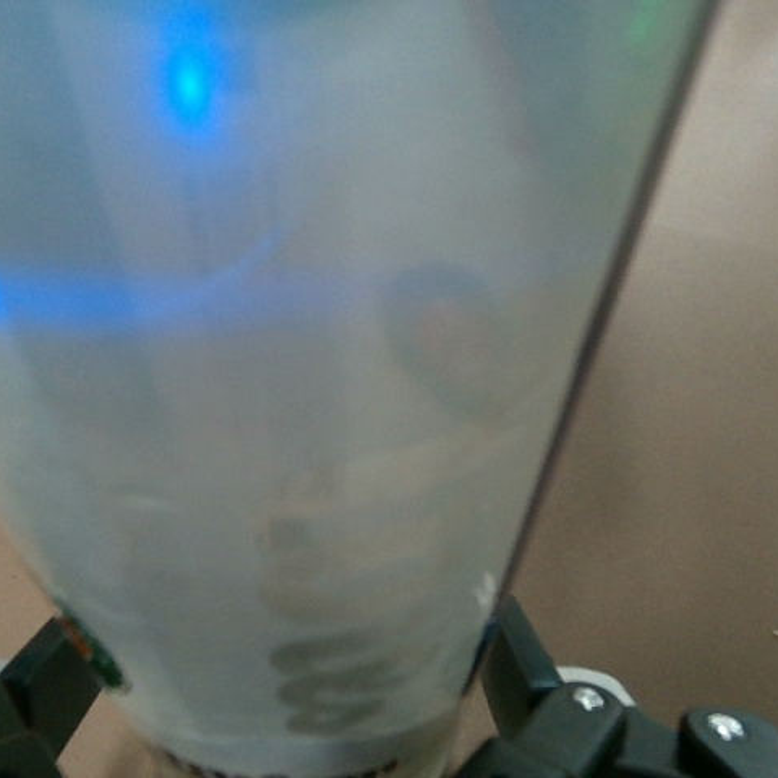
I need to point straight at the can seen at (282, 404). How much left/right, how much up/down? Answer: 0.0 inches left and 2.5 inches up.
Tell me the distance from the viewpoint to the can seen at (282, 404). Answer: 4.8 inches.
